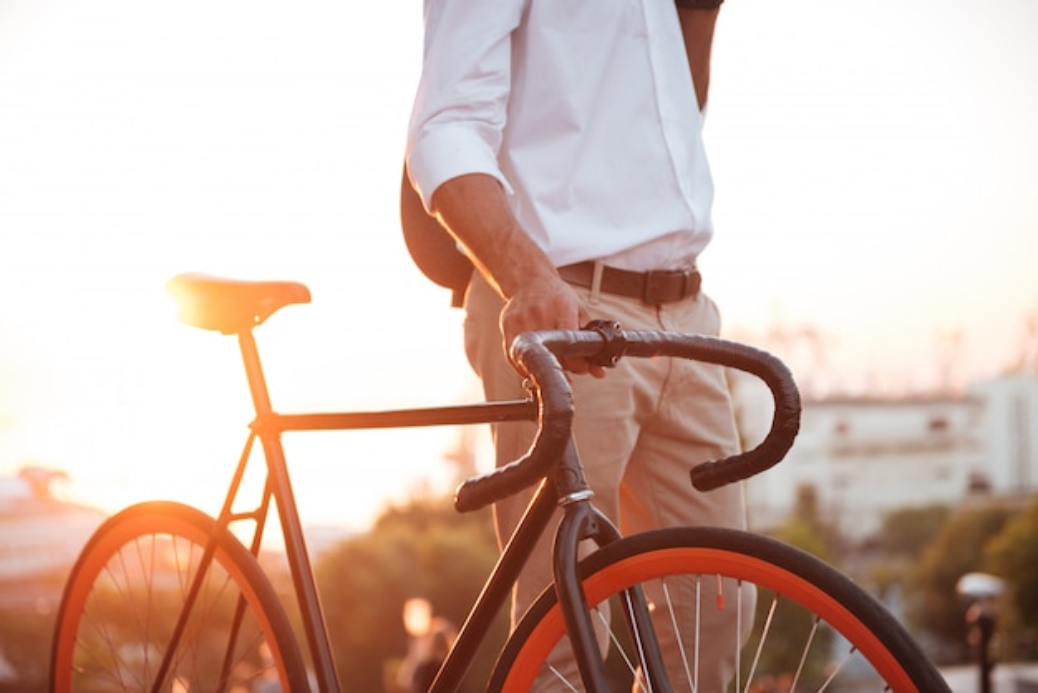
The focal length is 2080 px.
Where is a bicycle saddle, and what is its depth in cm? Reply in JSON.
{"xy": [231, 300], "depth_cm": 374.7}
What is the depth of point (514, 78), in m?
3.527
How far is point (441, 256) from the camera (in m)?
3.641
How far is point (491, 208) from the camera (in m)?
3.300
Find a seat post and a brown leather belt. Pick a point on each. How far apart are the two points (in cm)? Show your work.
Seat post: pixel (254, 373), depth ≈ 376.8 cm
Brown leather belt: pixel (637, 282), depth ≈ 350.6 cm
Gap across the image ≈ 69.6 cm
Depth gap = 376.8 - 350.6 = 26.2 cm
Distance = √(gap across the image² + depth gap²) = √(69.6² + 26.2²) = 74.4 cm
